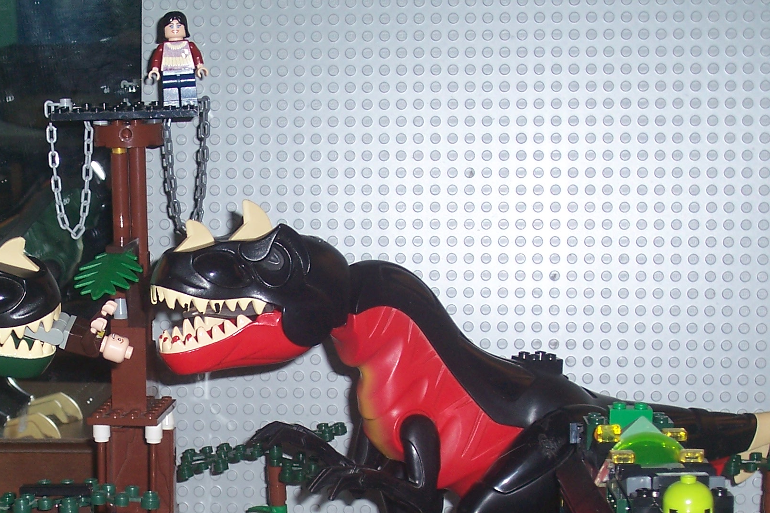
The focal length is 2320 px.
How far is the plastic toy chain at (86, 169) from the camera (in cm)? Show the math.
Opposite edges: (67, 98), (77, 239)
Physical size ≈ 6.4 cm
Size in the image = √((77 − 67)² + (239 − 98)²) = 141 px
Depth = focal length × physical size ÷ size in the image = 2320 × 6.4 ÷ 141 = 105.3 cm
